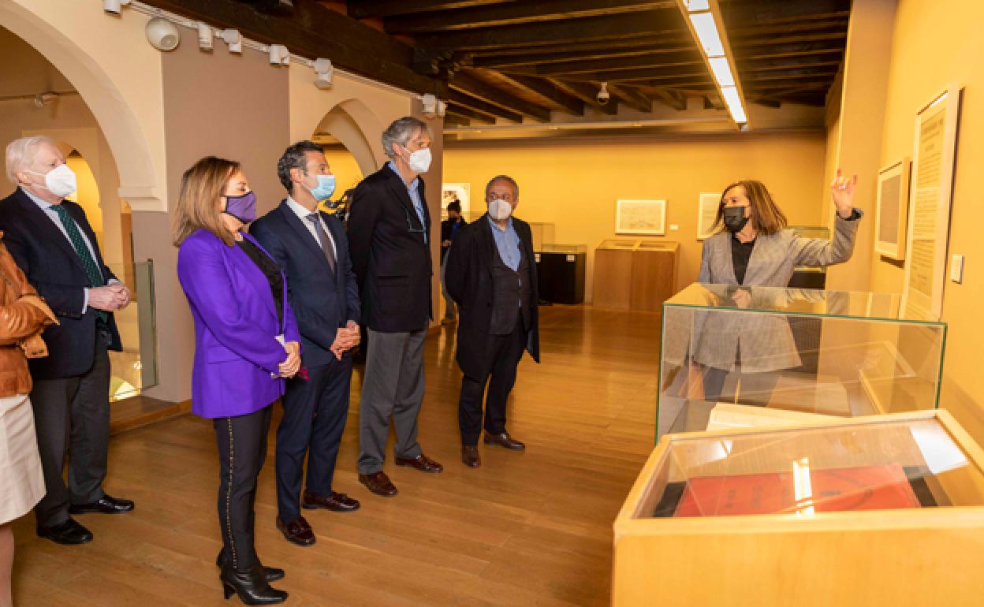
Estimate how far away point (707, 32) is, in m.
5.033
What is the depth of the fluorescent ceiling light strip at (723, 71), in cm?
643.4
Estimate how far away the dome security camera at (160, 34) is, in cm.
455.9
